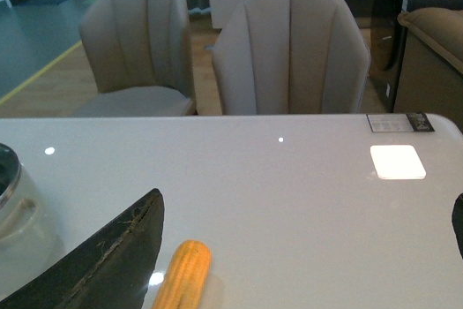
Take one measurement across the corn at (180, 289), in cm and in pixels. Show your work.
Physical span ~ 4.8 cm
Endpoints: (162, 283), (201, 298)
Apparent span = sqrt((201 - 162)**2 + (298 - 283)**2) = 42 px
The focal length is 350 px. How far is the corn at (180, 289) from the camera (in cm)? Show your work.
Depth = focal length * physical span / apparent span = 350 * 4.8 / 42 = 40.0 cm
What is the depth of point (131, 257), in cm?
8.1
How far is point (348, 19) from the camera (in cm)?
104.9
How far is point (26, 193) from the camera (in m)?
0.427
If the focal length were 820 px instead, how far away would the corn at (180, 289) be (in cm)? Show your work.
Depth = focal length * physical span / apparent span = 820 * 4.8 / 42 = 93.7 cm
